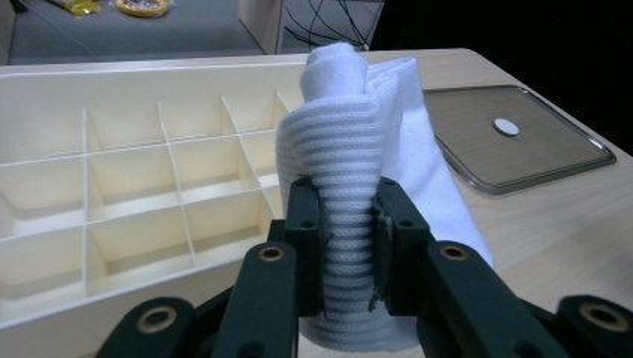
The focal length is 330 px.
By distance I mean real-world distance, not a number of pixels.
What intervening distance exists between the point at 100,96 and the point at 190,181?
0.102 m

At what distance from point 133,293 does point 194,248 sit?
0.101 meters

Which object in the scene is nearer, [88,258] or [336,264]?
[336,264]

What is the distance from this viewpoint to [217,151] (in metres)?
0.284

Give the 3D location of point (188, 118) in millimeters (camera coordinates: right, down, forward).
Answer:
(-126, -60, 320)

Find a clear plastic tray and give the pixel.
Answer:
[538,160]

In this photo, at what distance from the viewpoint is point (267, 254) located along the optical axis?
7.1cm

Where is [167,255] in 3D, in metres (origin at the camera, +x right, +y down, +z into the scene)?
(-0.112, 0.058, 0.244)

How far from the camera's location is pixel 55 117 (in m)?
0.268

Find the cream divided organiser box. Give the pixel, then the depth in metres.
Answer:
[112,185], 0.263 metres

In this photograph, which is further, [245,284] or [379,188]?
[379,188]

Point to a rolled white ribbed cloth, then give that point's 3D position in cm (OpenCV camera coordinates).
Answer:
(359, 185), at (1.2, 0.2, 9.2)

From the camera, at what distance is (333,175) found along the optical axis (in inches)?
3.65

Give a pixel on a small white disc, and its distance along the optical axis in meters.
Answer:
[505,127], 0.477 meters

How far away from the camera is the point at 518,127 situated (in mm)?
492

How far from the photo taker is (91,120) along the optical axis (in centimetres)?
28.1

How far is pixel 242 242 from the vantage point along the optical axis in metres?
0.264

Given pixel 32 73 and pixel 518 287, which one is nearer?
pixel 32 73

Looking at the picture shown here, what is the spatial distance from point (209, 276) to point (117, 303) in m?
0.043

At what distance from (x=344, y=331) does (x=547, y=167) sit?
457mm

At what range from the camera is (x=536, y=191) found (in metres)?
0.394
